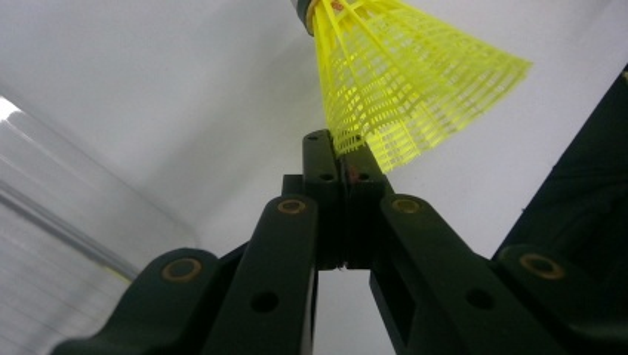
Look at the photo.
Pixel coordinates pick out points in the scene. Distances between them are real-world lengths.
point-to-point distance the spot at pixel (437, 176)–the spot at pixel (279, 234): 134 millimeters
measured depth of the spot at pixel (391, 56): 89 millimeters
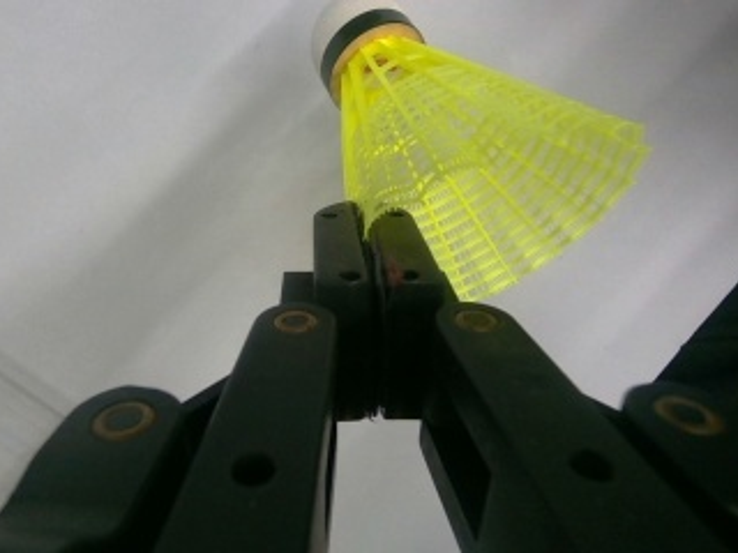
point-to-point distance the spot at pixel (337, 164)–the spot at pixel (619, 307): 128 millimeters
measured depth of the spot at pixel (619, 307): 208 millimeters
